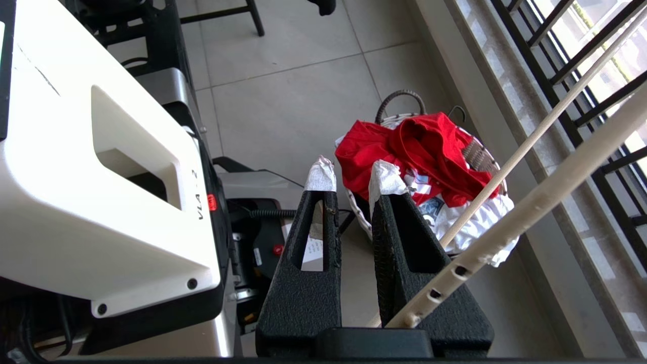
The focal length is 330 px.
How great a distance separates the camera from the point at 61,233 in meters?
0.194

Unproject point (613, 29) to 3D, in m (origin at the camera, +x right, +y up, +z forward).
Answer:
(0.603, 0.317, 0.683)

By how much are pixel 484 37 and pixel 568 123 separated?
34.9 centimetres

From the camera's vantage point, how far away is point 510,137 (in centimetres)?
92.8

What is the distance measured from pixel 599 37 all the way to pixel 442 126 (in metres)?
0.382

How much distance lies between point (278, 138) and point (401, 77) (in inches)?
20.65

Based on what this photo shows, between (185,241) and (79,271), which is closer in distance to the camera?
(79,271)

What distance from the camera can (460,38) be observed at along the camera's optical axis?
1049 mm

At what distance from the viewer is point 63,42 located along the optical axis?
216 mm

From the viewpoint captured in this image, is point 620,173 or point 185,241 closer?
point 185,241

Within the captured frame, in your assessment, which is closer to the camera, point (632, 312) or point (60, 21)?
point (60, 21)

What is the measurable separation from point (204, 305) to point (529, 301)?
99.1cm

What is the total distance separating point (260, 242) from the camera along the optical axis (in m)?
0.831

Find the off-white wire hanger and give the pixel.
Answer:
(531,209)

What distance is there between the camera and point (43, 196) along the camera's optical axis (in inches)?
6.45

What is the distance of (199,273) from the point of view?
35.7 cm

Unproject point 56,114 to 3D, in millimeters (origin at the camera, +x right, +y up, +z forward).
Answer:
(-152, 38, 188)

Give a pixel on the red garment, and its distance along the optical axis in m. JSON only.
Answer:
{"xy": [405, 147], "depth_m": 0.752}

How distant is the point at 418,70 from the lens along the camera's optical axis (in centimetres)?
127.8
